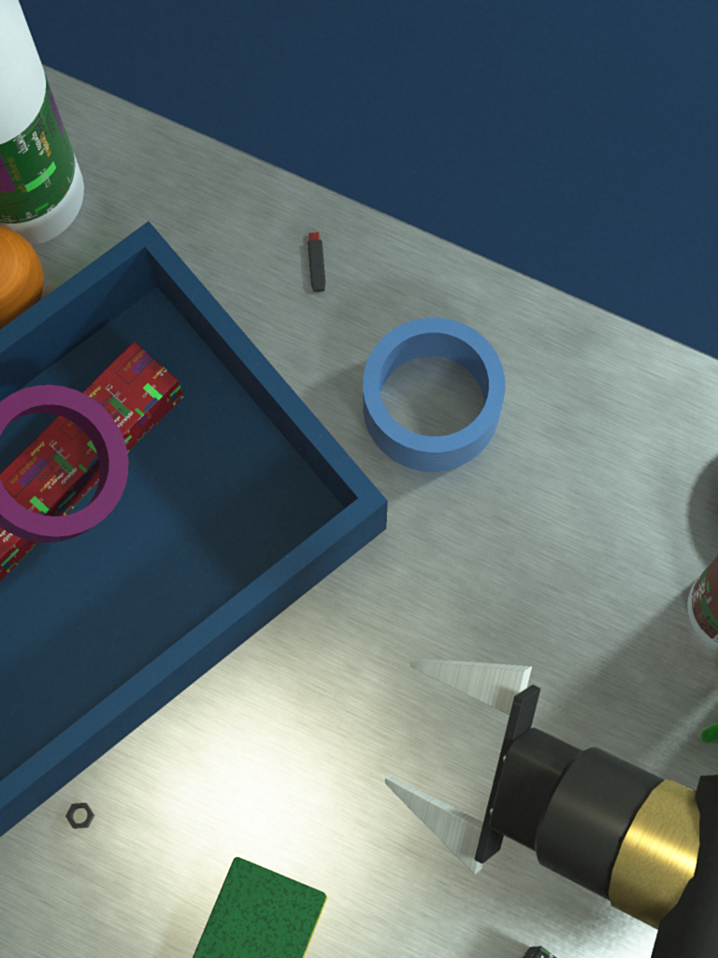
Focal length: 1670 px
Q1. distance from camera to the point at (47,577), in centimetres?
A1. 116.5 cm

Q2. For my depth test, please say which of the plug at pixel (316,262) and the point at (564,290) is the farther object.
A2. the point at (564,290)

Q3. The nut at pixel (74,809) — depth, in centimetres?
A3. 111.8 cm

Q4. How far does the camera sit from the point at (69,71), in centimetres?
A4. 233.1 cm

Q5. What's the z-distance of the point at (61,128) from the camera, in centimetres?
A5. 115.6 cm

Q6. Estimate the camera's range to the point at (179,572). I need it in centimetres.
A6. 116.5 cm

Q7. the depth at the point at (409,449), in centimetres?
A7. 114.7 cm

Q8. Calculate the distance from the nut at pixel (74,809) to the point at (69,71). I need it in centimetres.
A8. 146.2 cm

